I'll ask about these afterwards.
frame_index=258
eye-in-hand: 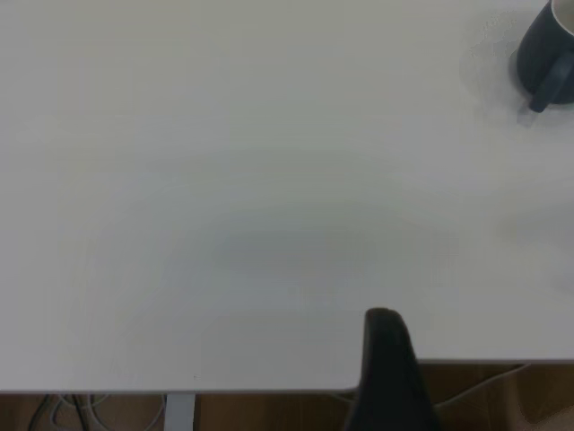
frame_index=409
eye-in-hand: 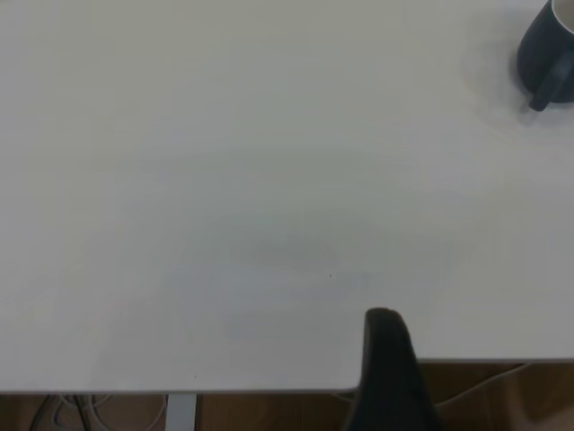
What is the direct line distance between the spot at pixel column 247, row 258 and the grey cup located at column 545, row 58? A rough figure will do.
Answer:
331 mm.
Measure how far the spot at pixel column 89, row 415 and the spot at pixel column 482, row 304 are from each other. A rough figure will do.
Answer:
984 mm.
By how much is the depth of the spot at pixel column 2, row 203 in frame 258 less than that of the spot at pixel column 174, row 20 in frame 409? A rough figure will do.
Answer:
92 mm.
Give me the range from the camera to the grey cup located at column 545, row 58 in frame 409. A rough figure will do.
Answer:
512 mm.
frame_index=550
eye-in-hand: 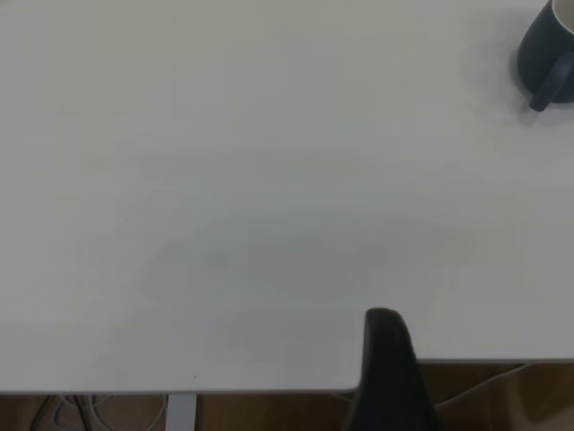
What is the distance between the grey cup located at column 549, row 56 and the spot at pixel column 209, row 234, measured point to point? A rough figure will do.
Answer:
351 mm.
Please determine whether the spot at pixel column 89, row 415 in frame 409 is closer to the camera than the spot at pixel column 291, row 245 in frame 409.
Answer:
No.
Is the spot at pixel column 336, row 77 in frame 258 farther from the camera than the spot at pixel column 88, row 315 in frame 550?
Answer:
Yes.
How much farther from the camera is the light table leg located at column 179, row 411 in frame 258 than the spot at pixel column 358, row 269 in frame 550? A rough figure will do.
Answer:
88 mm.
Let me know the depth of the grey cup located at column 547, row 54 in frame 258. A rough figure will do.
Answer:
506 mm.
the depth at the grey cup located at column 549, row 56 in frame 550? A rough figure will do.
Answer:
506 mm.
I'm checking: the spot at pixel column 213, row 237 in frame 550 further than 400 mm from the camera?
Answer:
Yes.
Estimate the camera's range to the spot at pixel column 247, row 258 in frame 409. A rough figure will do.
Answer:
502 mm.
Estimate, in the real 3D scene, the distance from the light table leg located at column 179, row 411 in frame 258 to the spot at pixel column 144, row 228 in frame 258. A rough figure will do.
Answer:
209 mm.
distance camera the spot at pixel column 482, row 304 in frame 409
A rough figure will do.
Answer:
487 mm.
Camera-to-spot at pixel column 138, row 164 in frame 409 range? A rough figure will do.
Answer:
539 mm.
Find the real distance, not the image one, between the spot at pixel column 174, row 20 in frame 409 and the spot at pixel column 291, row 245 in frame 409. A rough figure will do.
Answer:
297 mm.
